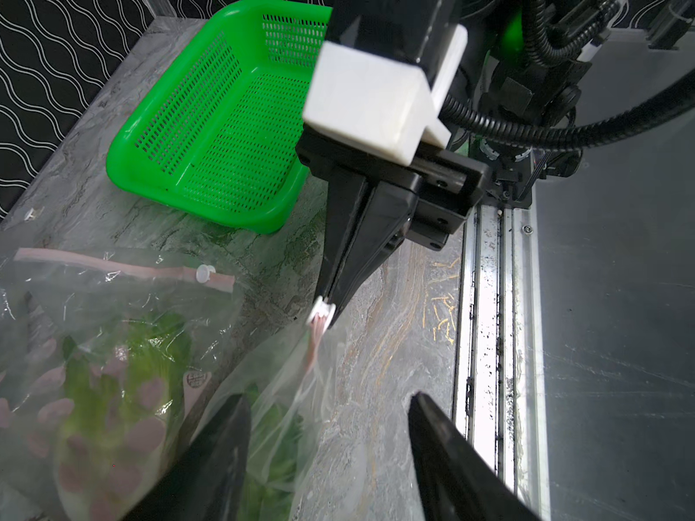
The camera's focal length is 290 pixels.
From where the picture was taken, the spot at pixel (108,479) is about 24 cm away.
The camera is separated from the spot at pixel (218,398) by 30 cm.
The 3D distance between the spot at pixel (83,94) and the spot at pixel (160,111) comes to 33 cm.
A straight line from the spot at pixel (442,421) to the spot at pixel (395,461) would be 28 cm long.
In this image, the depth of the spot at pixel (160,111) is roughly 40 cm.
